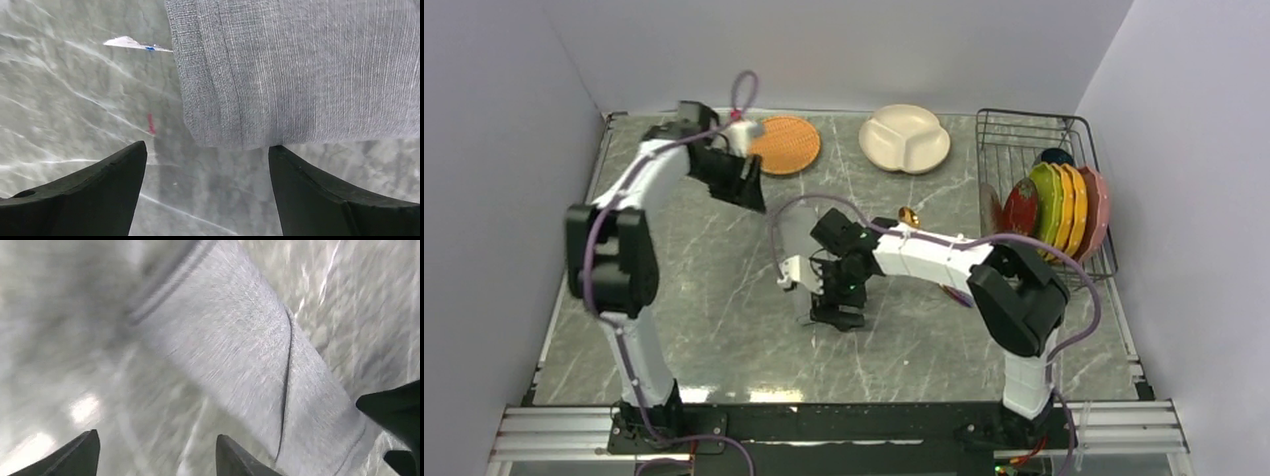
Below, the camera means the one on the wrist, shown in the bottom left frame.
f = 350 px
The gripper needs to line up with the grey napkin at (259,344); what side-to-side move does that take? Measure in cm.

right 6.8 centimetres

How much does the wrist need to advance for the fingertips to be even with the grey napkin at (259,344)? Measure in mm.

~104 millimetres

